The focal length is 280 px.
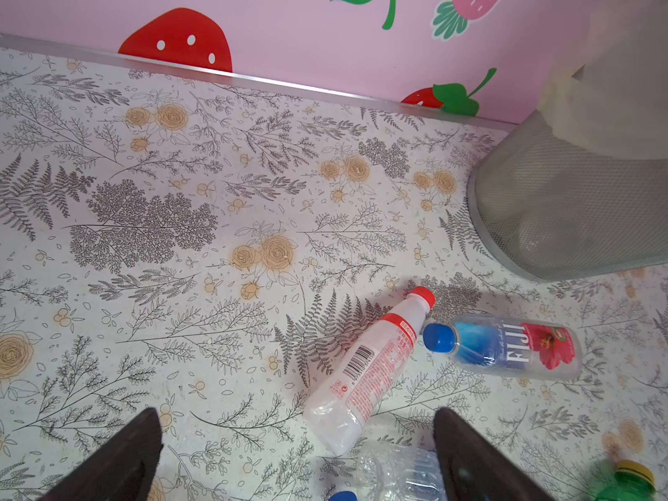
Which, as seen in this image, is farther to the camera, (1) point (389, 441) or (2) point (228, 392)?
(1) point (389, 441)

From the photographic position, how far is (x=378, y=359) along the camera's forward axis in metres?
0.28

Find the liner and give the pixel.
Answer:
[639, 87]

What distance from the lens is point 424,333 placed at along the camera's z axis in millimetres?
344

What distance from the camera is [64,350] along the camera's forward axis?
24.4cm

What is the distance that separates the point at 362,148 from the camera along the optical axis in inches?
16.94

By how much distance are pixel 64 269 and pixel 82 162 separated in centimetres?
12.3

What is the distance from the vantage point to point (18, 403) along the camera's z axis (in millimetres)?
221

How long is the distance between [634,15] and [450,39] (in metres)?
0.21

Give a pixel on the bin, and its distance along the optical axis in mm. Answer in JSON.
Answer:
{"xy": [583, 208], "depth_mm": 330}

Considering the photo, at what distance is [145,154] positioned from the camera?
12.88 inches

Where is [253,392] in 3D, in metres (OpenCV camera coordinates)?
(-0.087, 0.142, 0.286)

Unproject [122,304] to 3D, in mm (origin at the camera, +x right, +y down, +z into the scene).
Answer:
(-225, 53, 272)

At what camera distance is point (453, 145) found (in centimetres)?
48.7

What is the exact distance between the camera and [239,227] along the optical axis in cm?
33.6

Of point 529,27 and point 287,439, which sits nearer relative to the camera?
point 287,439

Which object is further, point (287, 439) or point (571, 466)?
point (571, 466)

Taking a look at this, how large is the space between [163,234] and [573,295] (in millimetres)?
581

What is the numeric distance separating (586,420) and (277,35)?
0.63 m
